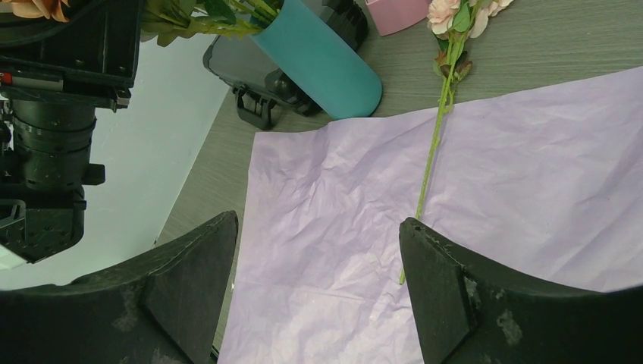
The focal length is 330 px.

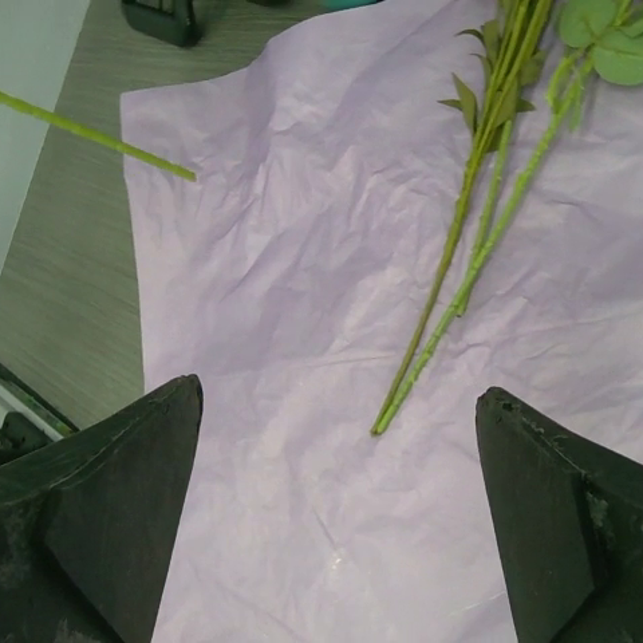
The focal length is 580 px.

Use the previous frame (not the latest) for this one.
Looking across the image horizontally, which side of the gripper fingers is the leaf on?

right

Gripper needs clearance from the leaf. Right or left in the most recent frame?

left

